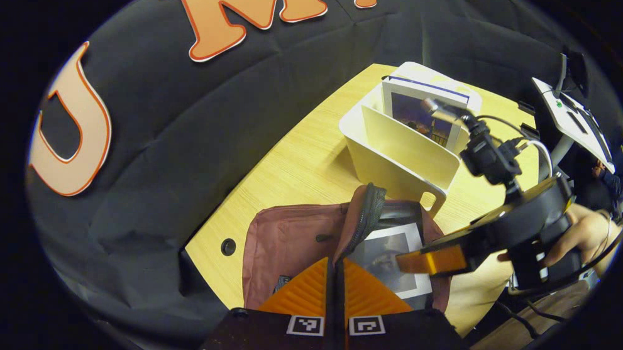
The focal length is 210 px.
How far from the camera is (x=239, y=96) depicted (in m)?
0.39

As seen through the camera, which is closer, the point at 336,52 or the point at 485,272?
the point at 485,272

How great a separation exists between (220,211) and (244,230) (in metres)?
0.11

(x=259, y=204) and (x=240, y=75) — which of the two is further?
(x=259, y=204)

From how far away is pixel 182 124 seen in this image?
0.32 meters

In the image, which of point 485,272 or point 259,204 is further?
point 259,204

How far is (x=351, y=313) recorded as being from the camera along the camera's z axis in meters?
0.07

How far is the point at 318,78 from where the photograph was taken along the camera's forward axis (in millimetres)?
552

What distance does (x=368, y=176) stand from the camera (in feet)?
1.35

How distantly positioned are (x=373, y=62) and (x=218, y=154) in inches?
31.73

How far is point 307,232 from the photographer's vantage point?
370mm

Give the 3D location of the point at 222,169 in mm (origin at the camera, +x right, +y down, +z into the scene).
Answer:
(-223, -16, 470)

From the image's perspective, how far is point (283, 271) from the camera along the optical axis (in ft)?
1.11

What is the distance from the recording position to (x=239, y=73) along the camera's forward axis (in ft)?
1.15

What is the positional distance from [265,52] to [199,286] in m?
0.70

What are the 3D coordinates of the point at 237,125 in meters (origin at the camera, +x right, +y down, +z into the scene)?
(-0.173, -0.131, 0.435)

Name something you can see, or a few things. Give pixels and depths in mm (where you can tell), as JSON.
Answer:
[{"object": "bench", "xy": [298, 165], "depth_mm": 534}, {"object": "bookshelf", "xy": [405, 155]}]

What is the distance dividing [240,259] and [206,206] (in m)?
0.18
